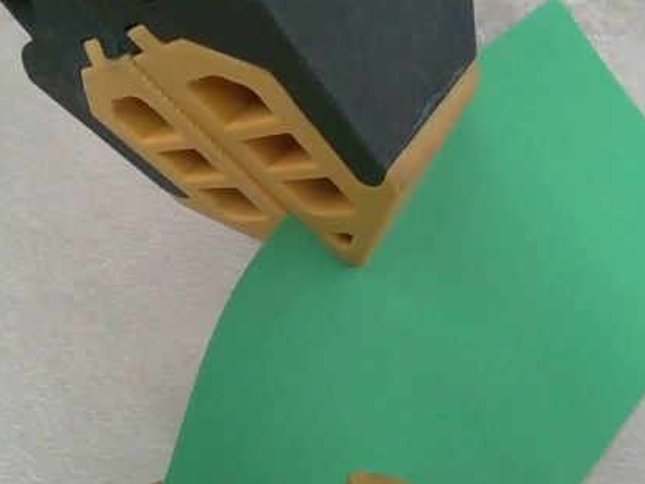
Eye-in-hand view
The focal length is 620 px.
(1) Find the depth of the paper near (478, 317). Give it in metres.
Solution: That's 0.161 metres.
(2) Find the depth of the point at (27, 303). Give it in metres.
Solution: That's 0.145 metres.
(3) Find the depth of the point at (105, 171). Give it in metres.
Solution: That's 0.167 metres.
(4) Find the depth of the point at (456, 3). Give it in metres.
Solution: That's 0.101 metres.
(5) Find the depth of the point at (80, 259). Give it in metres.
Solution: That's 0.153 metres.
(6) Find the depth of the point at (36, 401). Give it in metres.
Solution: That's 0.135 metres.
